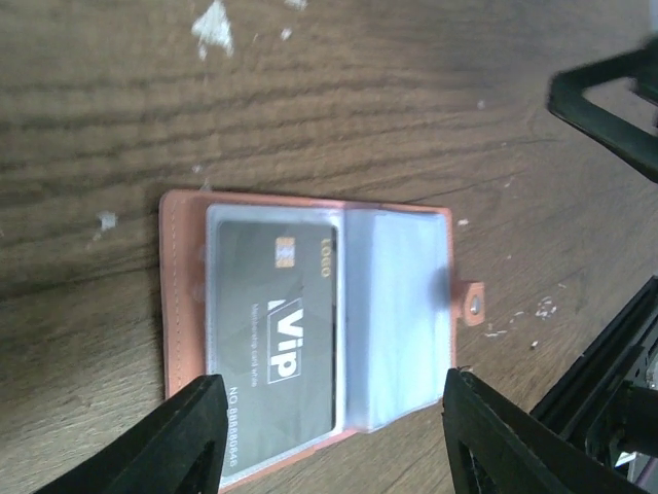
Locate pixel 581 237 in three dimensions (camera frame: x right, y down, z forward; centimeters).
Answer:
(22.6, -1.2, 36.4)

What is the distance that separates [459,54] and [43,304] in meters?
0.24

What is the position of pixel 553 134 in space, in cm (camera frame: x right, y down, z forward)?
(17.9, -9.4, 32.4)

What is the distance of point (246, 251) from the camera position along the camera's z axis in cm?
13.8

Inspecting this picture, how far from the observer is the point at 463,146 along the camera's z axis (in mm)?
242

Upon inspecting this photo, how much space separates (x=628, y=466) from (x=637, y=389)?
8.9cm

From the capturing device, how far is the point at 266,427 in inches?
5.72

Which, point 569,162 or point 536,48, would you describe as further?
point 569,162

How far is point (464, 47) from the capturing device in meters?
0.24

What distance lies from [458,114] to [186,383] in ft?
0.67

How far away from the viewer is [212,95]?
142mm

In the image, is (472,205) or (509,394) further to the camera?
(509,394)

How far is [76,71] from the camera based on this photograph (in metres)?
0.12

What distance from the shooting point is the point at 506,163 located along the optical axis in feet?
0.90

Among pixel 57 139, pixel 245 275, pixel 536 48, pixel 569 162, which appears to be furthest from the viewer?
pixel 569 162

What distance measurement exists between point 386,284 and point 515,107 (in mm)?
186

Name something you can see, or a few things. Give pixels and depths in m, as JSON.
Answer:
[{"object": "card holder", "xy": [396, 320], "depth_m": 0.189}]

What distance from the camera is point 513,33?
282 mm
